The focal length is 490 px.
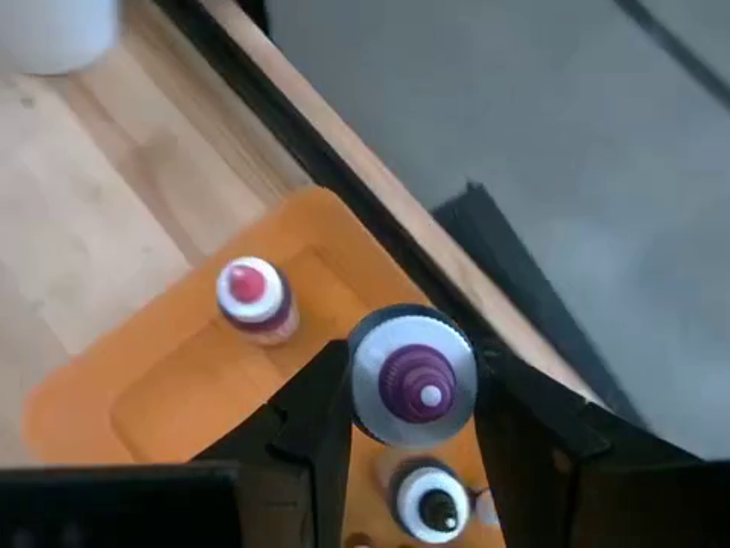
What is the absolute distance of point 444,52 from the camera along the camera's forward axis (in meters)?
1.30

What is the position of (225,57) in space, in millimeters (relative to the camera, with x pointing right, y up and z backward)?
(-95, 147, -333)

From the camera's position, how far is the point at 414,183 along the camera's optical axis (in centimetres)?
120.5

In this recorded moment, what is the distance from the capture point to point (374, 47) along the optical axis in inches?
50.66

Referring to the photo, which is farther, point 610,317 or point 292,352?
point 610,317

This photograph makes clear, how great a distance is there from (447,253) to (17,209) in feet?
0.90

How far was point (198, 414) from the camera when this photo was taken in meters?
0.29

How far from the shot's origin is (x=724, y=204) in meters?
1.25

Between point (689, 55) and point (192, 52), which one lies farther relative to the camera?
point (689, 55)

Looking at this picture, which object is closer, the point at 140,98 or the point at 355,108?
the point at 140,98

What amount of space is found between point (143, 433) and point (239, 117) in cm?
21.0

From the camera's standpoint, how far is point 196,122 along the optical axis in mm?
333

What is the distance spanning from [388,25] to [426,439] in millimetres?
1393

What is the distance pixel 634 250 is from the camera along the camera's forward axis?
1205 mm

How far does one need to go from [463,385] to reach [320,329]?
0.21 m

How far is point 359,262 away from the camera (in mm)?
316

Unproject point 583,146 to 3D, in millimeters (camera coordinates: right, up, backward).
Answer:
(564, 328, -1263)

